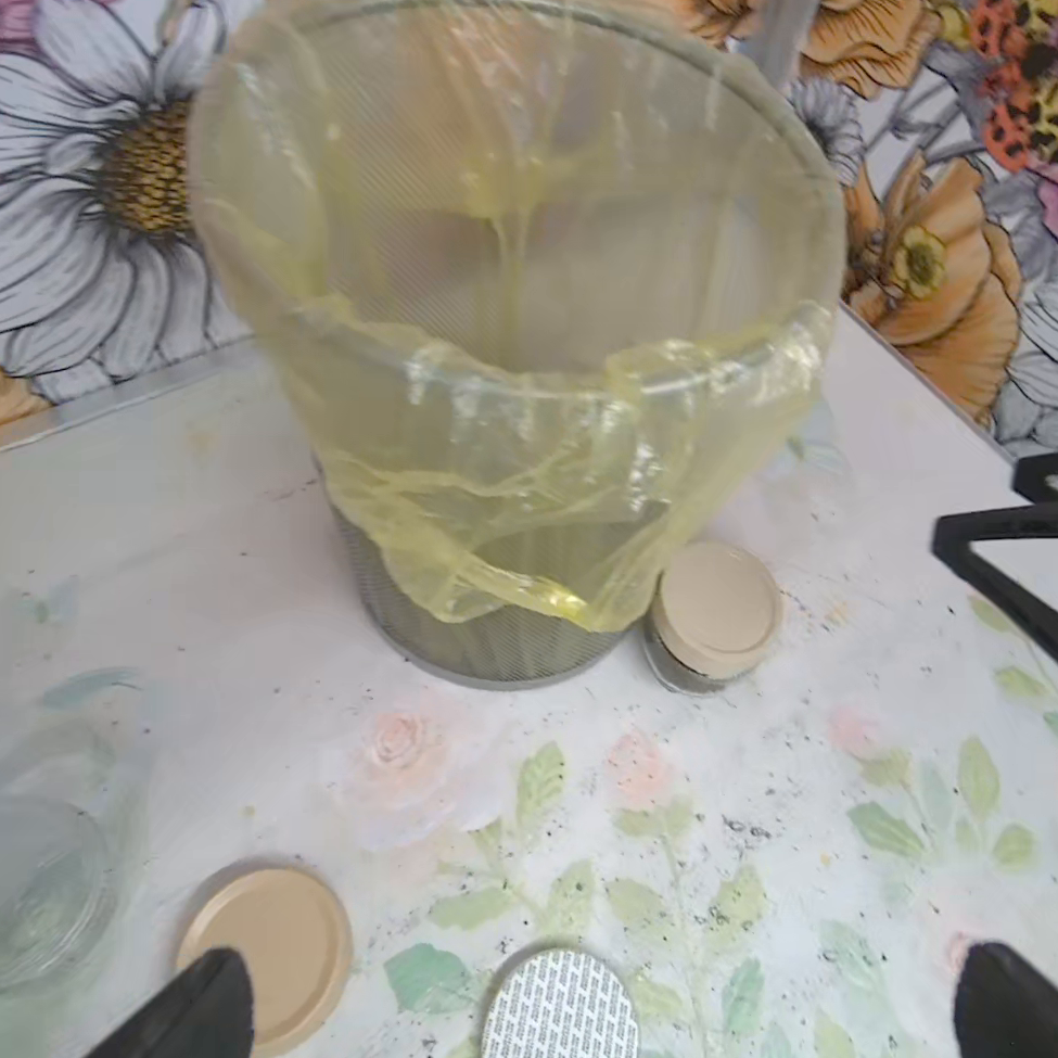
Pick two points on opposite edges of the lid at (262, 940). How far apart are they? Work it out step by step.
True span ≈ 8.2 cm
Opposite edges: (220, 891), (327, 1016)
Span in pixels = √((327 - 220)² + (1016 - 891)²) = 165 px
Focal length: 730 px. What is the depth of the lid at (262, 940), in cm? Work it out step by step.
Distance from the camera = focal length × true span / span in pixels = 730 × 8.2 / 165 = 36.3 cm
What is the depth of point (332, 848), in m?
0.411
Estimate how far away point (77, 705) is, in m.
0.427
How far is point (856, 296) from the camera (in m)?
0.810
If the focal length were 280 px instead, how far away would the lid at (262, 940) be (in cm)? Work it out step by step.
Distance from the camera = focal length × true span / span in pixels = 280 × 8.2 / 165 = 13.9 cm
